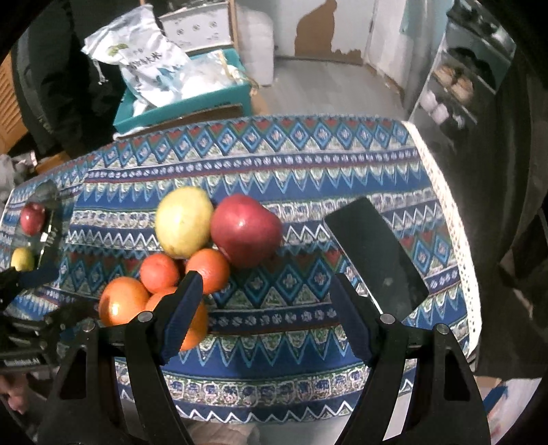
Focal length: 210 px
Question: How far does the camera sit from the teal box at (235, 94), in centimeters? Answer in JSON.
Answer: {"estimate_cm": 42.7}

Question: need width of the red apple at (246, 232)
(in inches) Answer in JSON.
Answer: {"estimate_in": 2.8}

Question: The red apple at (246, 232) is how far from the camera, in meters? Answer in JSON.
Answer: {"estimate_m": 0.187}

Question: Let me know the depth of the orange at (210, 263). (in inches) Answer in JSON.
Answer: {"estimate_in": 7.7}

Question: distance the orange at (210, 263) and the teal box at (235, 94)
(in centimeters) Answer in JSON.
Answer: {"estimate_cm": 40.7}

